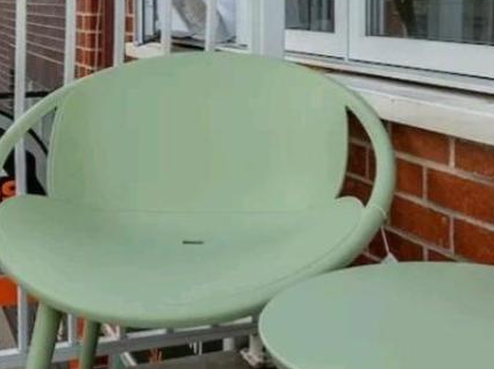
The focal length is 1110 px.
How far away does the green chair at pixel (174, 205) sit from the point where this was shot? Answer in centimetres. 182.9 cm
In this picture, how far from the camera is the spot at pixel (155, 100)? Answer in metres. 1.861 m
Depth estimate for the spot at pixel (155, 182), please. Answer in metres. 1.837 m
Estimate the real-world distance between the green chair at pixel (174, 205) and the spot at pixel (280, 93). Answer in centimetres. 25.5 cm
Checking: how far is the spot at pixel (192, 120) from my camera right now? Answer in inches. 73.5 in
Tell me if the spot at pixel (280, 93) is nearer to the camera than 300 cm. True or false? True
